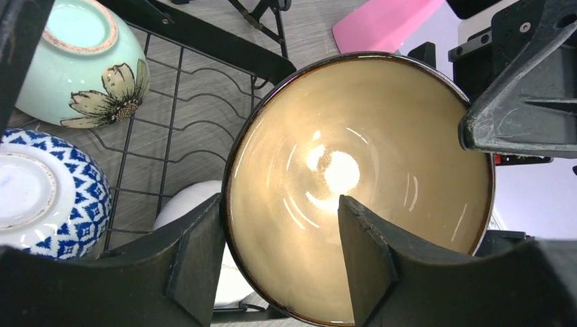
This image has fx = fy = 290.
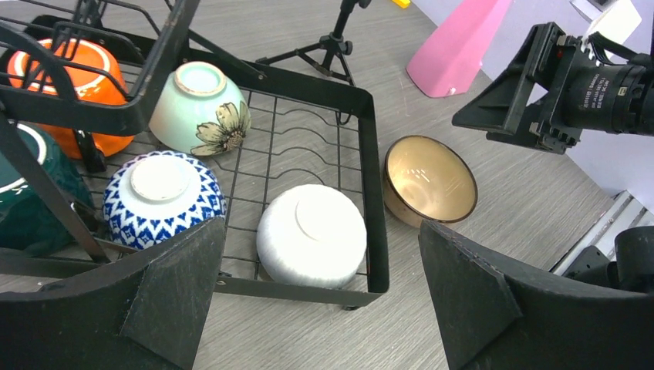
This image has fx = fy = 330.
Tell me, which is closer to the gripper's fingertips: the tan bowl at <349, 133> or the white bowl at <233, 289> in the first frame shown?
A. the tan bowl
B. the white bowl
A
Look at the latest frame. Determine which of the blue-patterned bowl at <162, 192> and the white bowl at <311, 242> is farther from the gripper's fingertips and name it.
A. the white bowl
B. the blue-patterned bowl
B
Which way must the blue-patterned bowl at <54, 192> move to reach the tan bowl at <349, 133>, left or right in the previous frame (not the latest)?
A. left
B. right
B
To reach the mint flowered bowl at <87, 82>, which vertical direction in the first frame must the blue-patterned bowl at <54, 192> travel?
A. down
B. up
B
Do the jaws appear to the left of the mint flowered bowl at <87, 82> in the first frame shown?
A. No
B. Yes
A
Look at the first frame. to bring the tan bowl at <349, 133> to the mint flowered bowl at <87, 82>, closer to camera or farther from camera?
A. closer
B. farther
B
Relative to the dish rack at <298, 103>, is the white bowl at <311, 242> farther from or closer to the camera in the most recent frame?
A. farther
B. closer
B
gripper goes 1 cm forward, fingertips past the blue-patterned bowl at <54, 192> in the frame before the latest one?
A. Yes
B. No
B
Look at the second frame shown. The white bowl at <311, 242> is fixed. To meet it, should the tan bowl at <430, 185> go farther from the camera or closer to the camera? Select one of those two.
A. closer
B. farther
A
